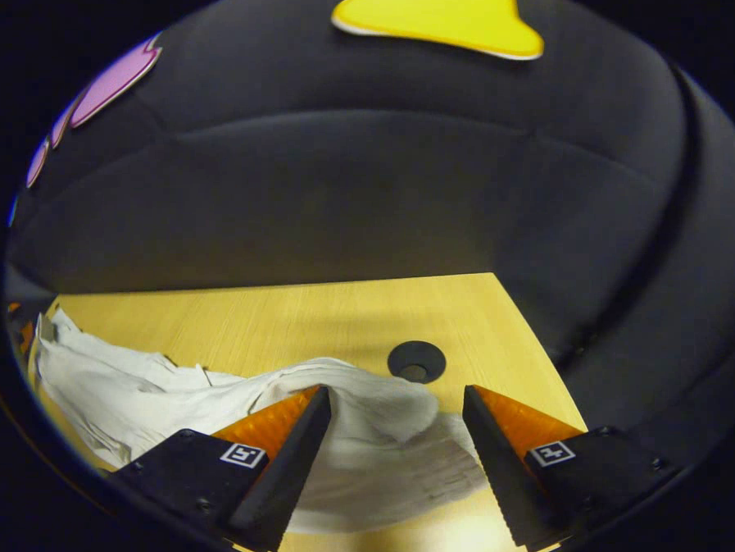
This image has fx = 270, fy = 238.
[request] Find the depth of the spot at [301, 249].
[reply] approximately 11.8 inches
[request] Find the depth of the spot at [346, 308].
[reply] approximately 12.2 inches
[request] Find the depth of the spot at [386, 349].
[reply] approximately 9.9 inches
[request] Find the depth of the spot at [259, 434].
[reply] approximately 3.4 inches
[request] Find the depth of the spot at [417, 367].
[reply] approximately 8.9 inches
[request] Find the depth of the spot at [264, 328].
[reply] approximately 11.1 inches
